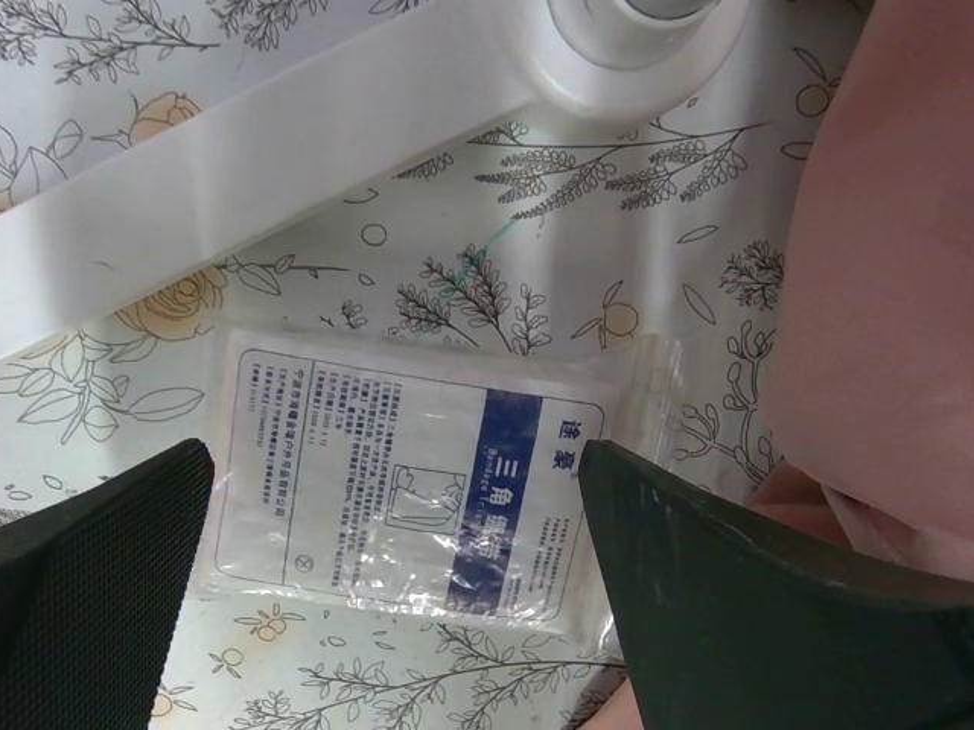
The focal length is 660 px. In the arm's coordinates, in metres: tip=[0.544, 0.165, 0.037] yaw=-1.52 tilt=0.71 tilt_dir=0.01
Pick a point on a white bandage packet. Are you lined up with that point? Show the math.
White bandage packet: pixel (417, 487)
Spot straight below the gripper: (394, 446)
Error right in the image ≈ 0.004 m
Error up in the image ≈ -0.010 m
Image right, in the arm's axes = (cos(yaw), sin(yaw)) = (cos(-1.52), sin(-1.52)) = (0.051, -0.999)
Image up, in the arm's axes = (-sin(yaw), cos(yaw)) = (0.999, 0.051)
Move = error right * image right + error up * image up = 0.004 * (0.051, -0.999) + (-0.010) * (0.999, 0.051) = (-0.010, -0.005) m
Target = tip + move = (0.544, 0.165) + (-0.010, -0.005) = (0.534, 0.160) m
Length of the move = sqrt((-0.010)^2 + (-0.005)^2) = 0.011 m
Lined up (within 0.02 m)? 0.011 < 0.02, so yes
